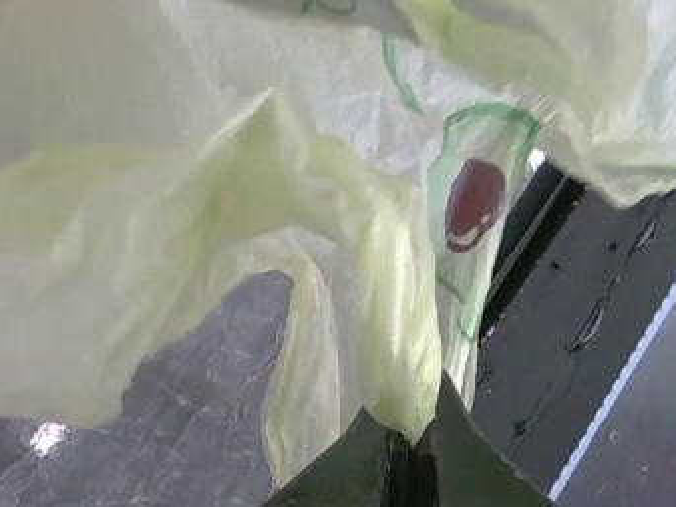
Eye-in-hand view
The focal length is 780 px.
Between the surface at (366, 432) and the surface at (653, 372), the more distant from the lens is the surface at (653, 372).
Between the surface at (201, 498) and the surface at (673, 416), the more distant from the lens is the surface at (673, 416).
Between the surface at (541, 229) and the surface at (408, 394), the more distant from the lens is the surface at (541, 229).
From the lens, the surface at (464, 502) is about three inches away.
The estimated distance from the surface at (653, 372) to the surface at (408, 394) is seventeen inches.
